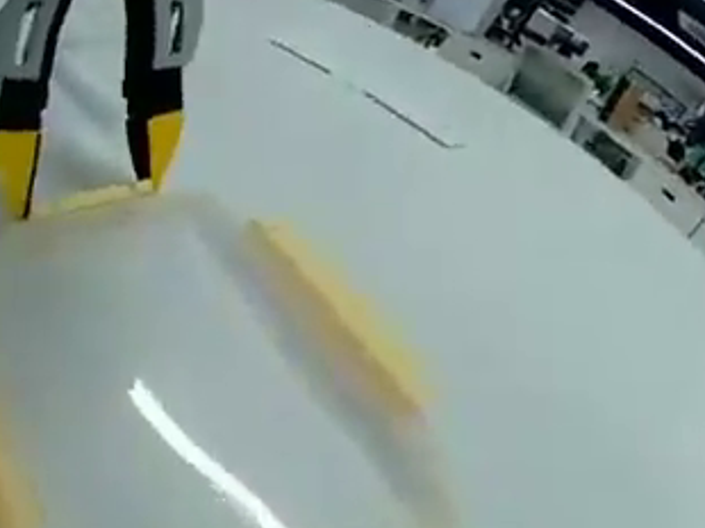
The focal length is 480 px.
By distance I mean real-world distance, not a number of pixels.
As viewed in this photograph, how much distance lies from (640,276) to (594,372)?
1.022 ft

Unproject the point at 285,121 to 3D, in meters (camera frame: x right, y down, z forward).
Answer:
(-0.064, -0.135, 0.435)

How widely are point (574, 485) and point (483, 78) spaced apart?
96.76 inches

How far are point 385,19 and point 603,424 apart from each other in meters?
3.517

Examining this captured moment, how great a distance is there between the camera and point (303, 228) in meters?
0.306

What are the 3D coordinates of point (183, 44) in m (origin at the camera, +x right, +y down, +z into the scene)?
(-0.082, -0.109, 0.206)

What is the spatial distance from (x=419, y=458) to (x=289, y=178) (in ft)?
0.743

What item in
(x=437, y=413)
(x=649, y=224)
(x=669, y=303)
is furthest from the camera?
(x=649, y=224)

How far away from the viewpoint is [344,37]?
0.891m

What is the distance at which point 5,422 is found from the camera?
12.8 centimetres

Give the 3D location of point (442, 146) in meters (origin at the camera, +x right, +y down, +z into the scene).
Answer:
(0.105, -0.145, 0.565)

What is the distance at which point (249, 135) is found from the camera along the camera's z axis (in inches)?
15.17

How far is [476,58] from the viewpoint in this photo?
239.0cm

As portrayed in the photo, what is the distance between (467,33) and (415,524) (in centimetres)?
271.9

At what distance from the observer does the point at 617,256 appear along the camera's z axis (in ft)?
1.836

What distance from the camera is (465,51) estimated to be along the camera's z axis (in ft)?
7.783

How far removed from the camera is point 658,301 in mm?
512

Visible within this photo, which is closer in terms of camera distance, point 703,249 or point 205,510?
point 205,510

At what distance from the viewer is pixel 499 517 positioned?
0.616ft

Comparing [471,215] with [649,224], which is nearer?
[471,215]

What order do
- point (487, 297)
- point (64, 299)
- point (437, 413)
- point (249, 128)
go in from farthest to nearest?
point (249, 128) → point (487, 297) → point (437, 413) → point (64, 299)

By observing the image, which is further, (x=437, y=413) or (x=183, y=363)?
(x=437, y=413)

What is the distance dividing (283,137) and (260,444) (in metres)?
0.298
